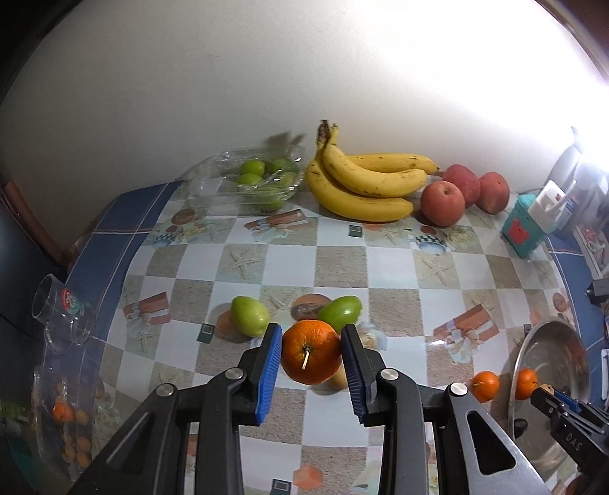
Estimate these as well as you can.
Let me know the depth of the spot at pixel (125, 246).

The spot at pixel (125, 246) sits about 35.6 centimetres away.

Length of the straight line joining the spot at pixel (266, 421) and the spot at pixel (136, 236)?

About 40.4 centimetres apart.

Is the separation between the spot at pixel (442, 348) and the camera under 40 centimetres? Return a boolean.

True

